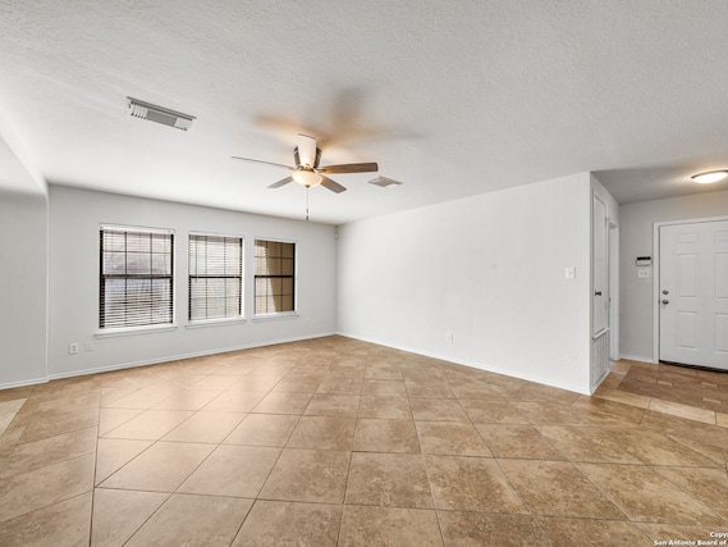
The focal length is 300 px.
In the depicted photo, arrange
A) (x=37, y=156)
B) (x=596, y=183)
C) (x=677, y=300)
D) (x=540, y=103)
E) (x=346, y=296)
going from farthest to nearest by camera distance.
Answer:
(x=346, y=296)
(x=677, y=300)
(x=596, y=183)
(x=37, y=156)
(x=540, y=103)

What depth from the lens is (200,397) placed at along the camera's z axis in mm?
3264

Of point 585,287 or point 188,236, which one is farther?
point 188,236

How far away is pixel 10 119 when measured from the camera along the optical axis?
7.29ft

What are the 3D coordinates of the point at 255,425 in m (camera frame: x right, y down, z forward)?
(-0.98, 1.36, 2.66)

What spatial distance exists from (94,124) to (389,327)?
490 cm

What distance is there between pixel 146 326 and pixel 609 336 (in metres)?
7.11

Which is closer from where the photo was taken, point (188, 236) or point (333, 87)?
point (333, 87)

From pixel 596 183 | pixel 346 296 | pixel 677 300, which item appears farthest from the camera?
pixel 346 296

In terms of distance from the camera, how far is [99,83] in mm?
1838

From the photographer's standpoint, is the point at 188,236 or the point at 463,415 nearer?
the point at 463,415

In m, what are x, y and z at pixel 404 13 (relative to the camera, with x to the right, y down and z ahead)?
(0.18, -1.20, 1.40)

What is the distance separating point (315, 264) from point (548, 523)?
5569 mm

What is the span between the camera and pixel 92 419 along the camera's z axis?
8.99 ft

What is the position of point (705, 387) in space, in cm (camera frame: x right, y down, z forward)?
(407, 136, 375)

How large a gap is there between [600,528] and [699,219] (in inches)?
195

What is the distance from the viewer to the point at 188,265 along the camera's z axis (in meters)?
4.92

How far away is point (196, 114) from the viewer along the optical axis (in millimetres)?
2199

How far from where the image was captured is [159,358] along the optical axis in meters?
4.58

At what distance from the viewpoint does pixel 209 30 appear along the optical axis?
146 centimetres

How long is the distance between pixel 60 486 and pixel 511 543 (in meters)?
2.70

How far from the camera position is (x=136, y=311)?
176 inches

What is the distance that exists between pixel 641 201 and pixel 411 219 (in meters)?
3.54
